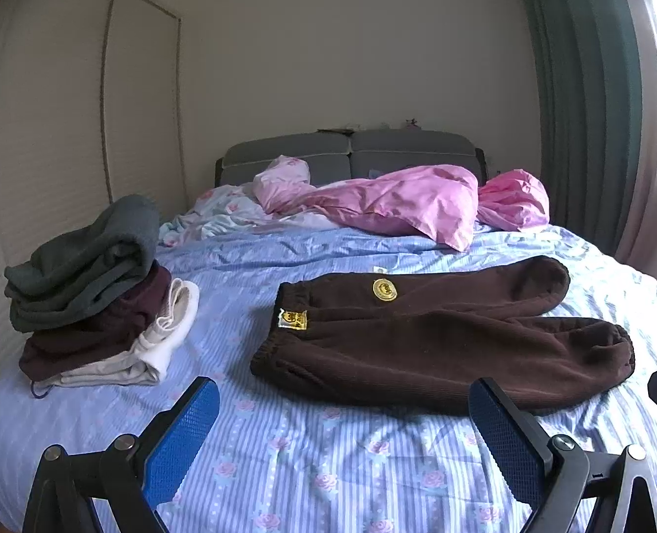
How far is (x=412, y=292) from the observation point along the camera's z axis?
450mm

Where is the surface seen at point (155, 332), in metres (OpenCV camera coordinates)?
(-0.250, 0.089, 0.375)

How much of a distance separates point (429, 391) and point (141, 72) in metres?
2.381

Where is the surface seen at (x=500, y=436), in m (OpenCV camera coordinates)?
(0.053, 0.052, 0.072)

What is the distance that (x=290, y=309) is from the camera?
1.377ft

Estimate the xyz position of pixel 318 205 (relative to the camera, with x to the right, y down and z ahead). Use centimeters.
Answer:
(-3.2, -18.5, 90.4)

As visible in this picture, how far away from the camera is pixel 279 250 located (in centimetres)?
73.0

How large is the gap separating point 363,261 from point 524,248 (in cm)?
46.2

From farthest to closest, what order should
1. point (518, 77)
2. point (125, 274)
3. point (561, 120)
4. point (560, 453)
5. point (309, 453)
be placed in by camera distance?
point (518, 77), point (561, 120), point (125, 274), point (309, 453), point (560, 453)

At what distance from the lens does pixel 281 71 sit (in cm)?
192.6

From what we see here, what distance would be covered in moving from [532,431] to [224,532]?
0.272 metres

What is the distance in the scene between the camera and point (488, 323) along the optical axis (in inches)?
13.94

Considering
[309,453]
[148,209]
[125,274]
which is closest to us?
[309,453]

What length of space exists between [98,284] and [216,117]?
220.1cm

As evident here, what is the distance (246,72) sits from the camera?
193.4 centimetres

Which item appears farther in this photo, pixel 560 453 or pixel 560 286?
pixel 560 286

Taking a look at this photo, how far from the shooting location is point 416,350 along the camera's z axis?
0.352 m

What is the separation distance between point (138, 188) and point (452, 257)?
1.912 metres

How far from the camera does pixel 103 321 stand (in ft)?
1.104

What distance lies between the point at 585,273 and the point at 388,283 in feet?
1.722

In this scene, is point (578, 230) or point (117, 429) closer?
point (117, 429)

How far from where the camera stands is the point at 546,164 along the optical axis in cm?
180.7

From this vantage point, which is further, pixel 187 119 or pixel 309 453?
pixel 187 119
